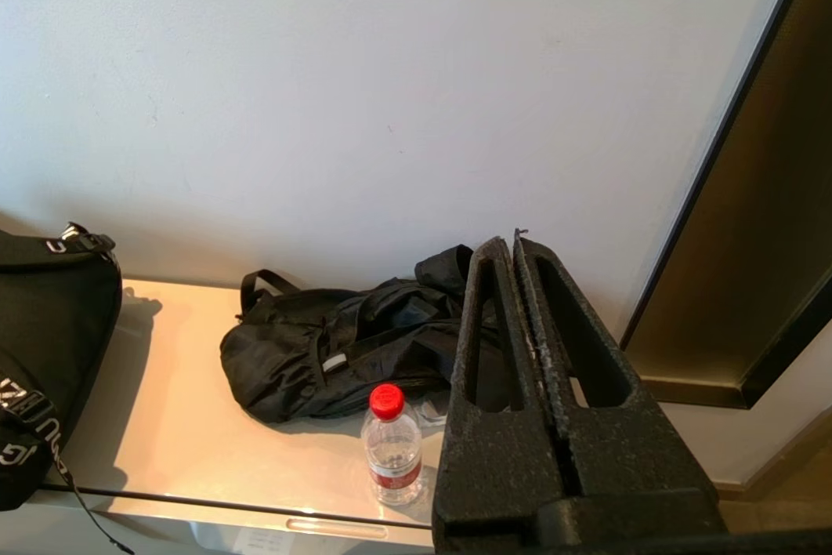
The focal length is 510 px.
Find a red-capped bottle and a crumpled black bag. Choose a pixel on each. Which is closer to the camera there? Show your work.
Red-capped bottle: at (392, 444), depth ~ 52.4 cm
Crumpled black bag: at (329, 351), depth ~ 70.0 cm
Compare the depths: 52.4 < 70.0
Answer: red-capped bottle
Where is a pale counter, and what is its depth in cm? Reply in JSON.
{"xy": [173, 430], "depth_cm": 70.2}
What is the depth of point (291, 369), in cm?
66.0
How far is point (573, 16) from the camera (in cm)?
51.5
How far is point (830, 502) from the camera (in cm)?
137.7
